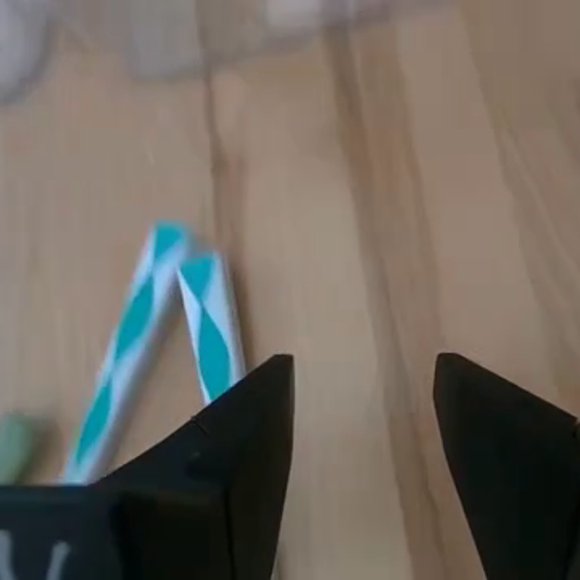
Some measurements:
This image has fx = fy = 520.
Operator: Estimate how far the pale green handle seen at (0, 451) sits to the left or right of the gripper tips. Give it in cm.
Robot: 11.7 centimeters to the left
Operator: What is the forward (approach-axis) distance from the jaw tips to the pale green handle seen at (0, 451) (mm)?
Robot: roughly 49 millimeters
